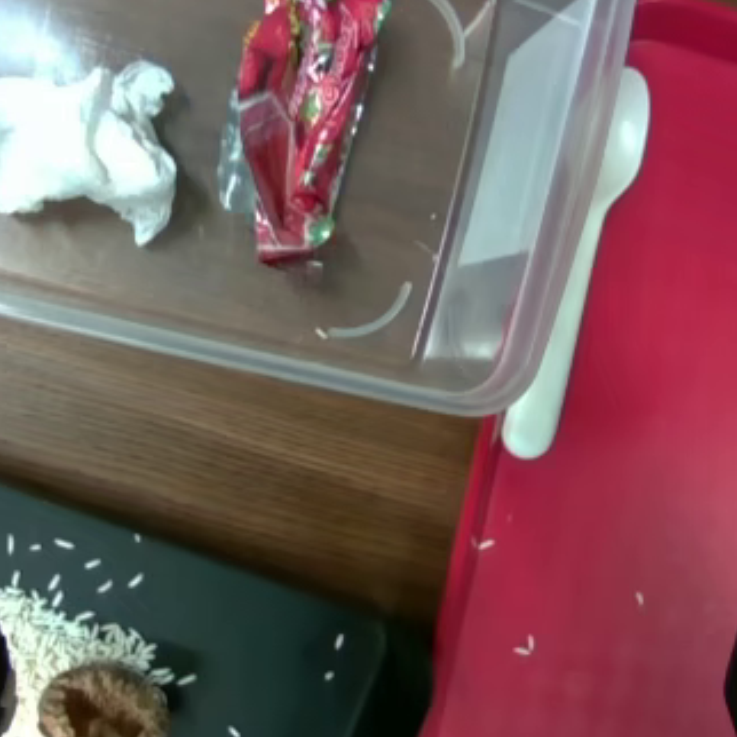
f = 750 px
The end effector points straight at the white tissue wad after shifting 10.7 cm left and 3.8 cm up.
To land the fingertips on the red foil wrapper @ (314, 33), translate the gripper 2.2 cm left, 7.0 cm up and 22.4 cm forward.
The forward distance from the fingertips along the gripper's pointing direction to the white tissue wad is 17.9 cm.
